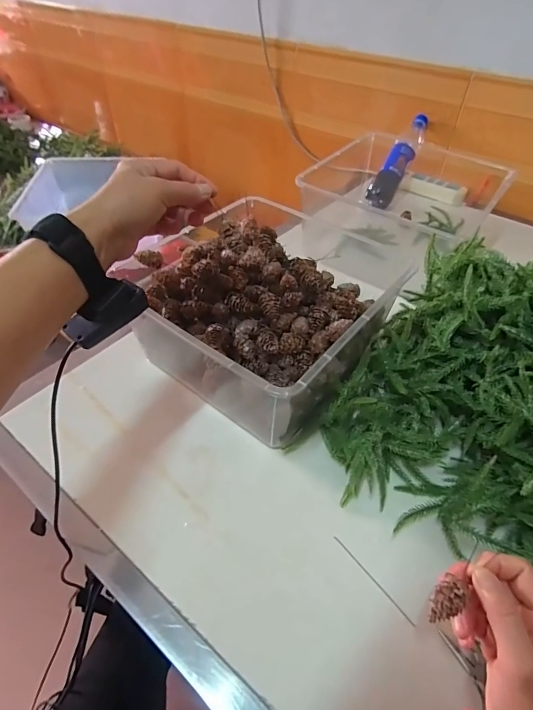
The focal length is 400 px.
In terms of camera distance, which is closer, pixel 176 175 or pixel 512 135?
pixel 176 175

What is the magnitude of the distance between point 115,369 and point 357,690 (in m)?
0.458

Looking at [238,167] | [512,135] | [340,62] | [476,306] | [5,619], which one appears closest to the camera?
[476,306]

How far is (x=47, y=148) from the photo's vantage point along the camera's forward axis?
1.734 m

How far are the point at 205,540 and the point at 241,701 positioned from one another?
0.132 m

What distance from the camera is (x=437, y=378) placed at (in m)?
0.462

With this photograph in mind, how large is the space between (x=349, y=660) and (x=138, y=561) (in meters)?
0.215

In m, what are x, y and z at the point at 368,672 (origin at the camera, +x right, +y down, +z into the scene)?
(0.087, 0.272, 0.339)

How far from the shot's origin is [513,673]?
250 millimetres

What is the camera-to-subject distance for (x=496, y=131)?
2.848 feet

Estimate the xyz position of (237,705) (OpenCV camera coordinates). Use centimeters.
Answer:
(-2.3, 28.5, 32.3)

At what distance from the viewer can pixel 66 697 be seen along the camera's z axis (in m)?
0.480

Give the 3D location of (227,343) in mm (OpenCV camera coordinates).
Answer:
(-48, -14, 484)

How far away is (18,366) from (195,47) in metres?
1.367

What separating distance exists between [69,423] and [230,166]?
46.68 inches

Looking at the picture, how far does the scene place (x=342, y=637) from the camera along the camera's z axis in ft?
1.169

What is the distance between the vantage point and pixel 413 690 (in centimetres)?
32.9

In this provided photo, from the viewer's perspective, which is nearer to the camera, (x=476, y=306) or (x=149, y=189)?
(x=149, y=189)

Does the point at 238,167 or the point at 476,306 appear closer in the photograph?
the point at 476,306

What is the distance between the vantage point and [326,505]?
0.442 m

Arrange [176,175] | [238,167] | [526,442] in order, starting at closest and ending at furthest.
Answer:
[176,175] < [526,442] < [238,167]

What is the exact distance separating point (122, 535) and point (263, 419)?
18.8cm

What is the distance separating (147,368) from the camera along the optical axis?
57.0 centimetres
